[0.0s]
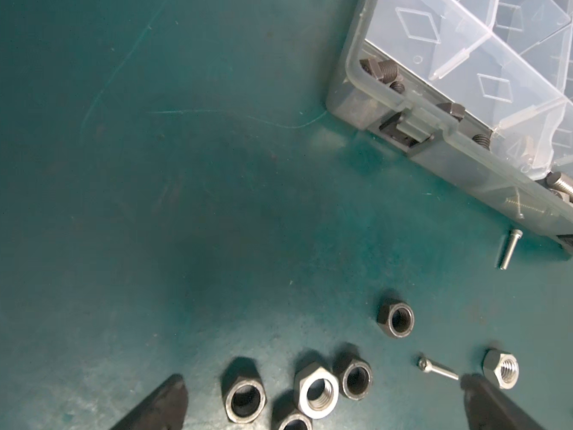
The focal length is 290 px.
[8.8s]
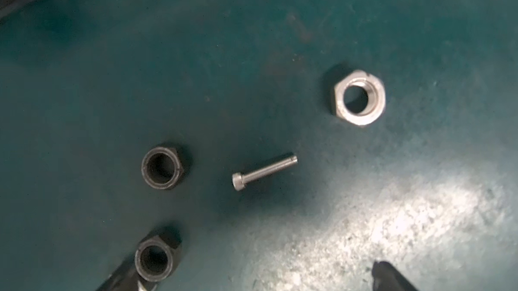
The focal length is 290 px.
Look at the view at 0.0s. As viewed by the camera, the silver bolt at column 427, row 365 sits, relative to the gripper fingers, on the right.
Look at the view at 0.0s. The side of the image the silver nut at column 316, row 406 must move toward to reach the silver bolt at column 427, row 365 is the right.
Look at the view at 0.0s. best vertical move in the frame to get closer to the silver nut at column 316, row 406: down
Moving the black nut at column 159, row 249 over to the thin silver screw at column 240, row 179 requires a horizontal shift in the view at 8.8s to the right.
